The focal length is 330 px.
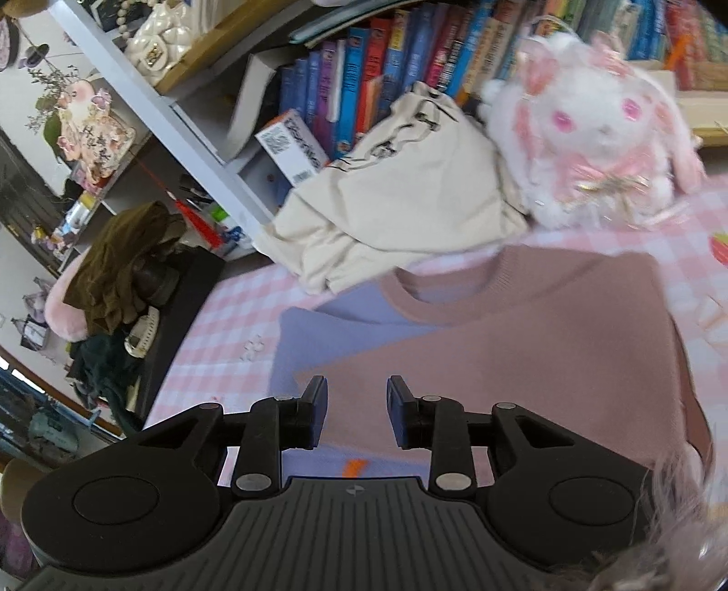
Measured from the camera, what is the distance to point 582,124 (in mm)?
189

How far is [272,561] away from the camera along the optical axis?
3.7 centimetres

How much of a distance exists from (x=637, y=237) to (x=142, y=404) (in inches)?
28.41

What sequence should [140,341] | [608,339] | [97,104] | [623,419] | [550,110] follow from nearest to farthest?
[623,419] → [608,339] → [550,110] → [97,104] → [140,341]

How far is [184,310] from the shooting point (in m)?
0.570

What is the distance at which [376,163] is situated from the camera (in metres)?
0.369

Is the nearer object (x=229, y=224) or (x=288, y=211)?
(x=288, y=211)

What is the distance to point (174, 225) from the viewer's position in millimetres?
646

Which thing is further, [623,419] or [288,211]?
[288,211]

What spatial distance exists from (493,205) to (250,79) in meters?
0.323

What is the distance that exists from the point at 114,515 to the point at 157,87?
1.574 ft

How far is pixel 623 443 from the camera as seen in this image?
139 millimetres

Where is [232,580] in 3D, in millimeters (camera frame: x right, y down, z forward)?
(-16, 38, 32)

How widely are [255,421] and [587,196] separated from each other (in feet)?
1.002

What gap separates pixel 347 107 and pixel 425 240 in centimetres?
20.5

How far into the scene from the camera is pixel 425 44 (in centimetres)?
29.3

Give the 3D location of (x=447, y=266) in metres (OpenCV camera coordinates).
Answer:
(0.097, -0.037, 0.334)

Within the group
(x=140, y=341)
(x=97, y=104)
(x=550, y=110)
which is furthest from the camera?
(x=140, y=341)

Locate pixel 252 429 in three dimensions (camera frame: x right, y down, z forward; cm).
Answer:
(-2.4, 3.1, 7.6)

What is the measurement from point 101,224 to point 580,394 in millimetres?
1026

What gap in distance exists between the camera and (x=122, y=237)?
52.6 cm

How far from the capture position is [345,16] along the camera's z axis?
10.28 inches

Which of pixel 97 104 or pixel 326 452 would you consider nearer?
pixel 326 452
